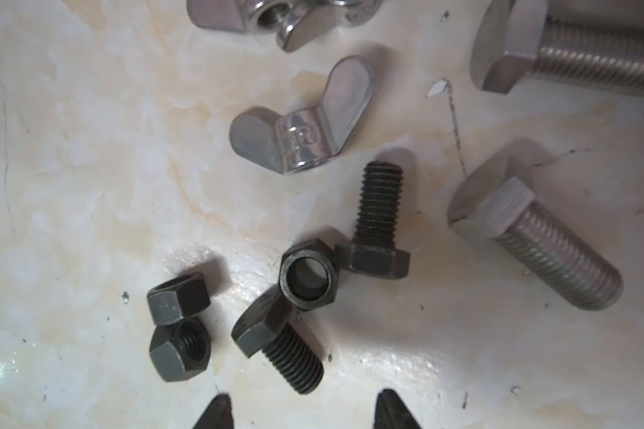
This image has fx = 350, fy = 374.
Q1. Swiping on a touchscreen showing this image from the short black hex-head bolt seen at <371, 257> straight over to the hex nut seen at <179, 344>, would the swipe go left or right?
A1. left

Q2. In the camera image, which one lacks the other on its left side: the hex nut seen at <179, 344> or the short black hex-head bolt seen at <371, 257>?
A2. the hex nut

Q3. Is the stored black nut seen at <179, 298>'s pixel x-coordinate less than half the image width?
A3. yes

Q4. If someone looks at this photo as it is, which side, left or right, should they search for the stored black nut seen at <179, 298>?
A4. left

